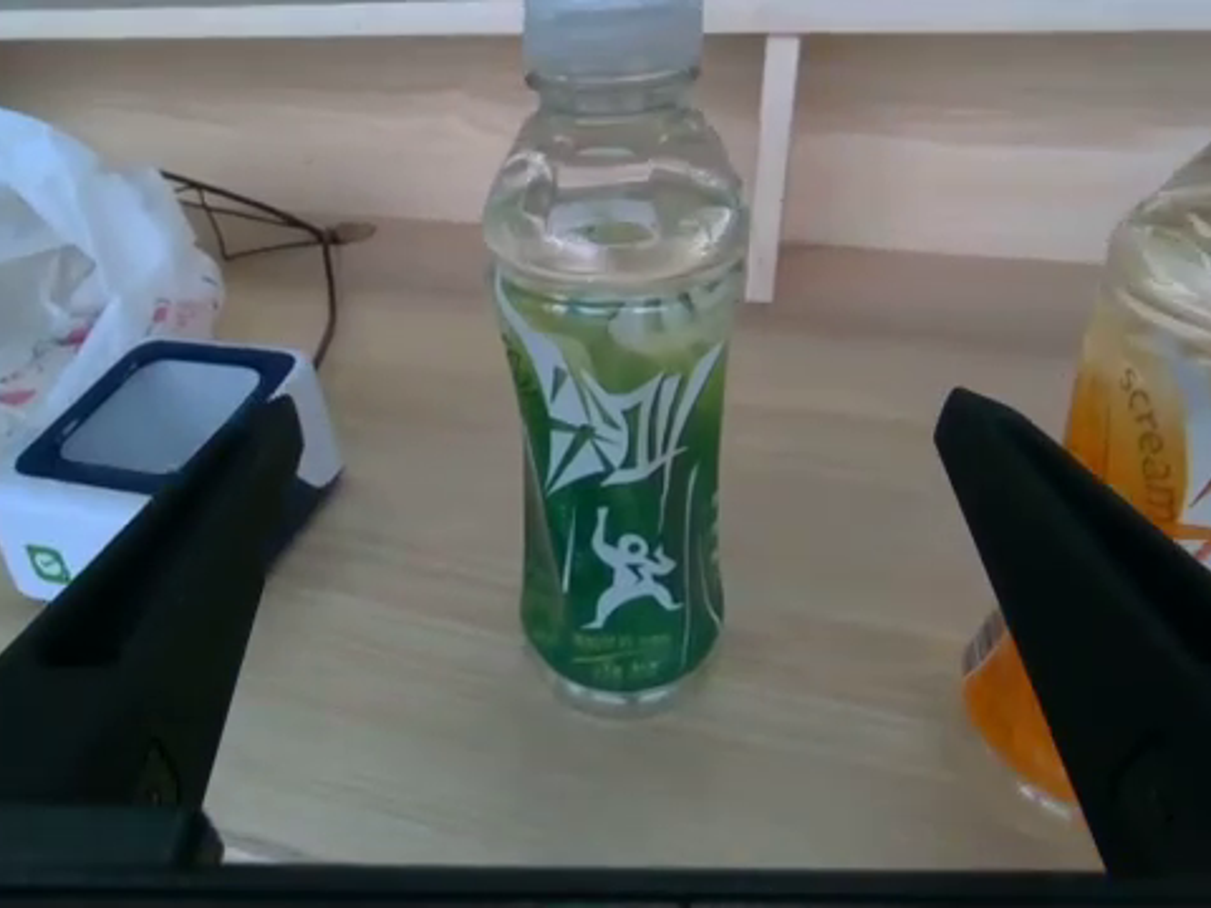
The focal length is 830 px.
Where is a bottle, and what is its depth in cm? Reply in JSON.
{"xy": [614, 213], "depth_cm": 18.0}
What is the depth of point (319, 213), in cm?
68.9
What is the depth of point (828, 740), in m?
0.283
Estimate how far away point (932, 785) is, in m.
0.268
